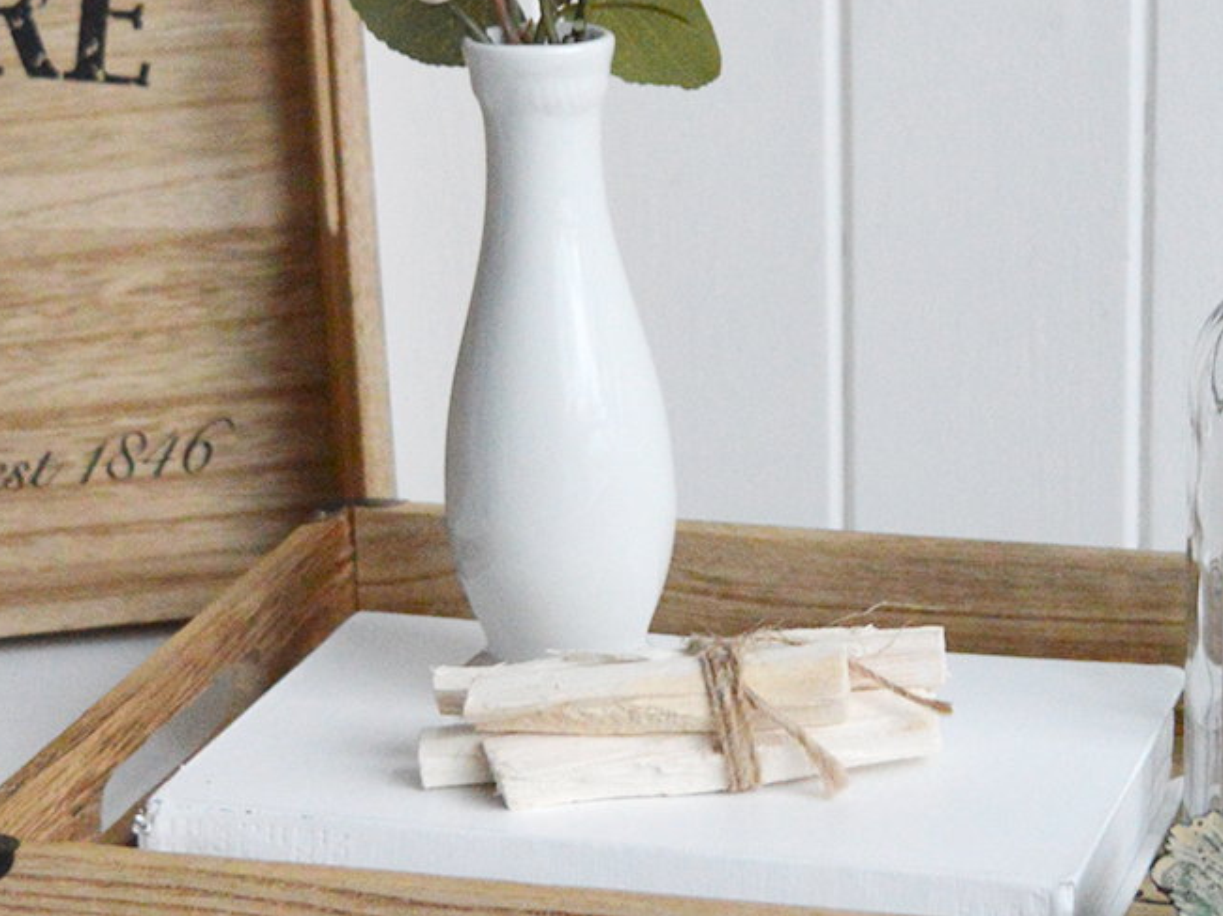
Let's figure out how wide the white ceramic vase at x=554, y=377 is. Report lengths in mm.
~45 mm

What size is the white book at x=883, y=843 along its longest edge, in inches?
~8.3 in

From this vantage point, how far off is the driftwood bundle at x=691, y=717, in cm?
~91.0 cm

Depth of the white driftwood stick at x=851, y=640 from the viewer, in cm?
~93.9 cm

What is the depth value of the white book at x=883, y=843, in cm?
~88.1 cm

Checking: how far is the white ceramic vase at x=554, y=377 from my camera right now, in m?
~0.969 m

